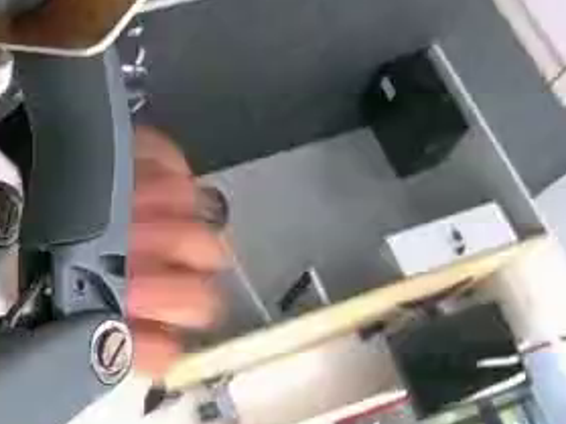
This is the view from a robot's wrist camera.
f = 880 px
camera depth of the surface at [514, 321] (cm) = 313
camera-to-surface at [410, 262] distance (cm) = 280
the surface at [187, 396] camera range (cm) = 295
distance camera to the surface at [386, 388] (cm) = 307
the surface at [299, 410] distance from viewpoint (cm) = 299
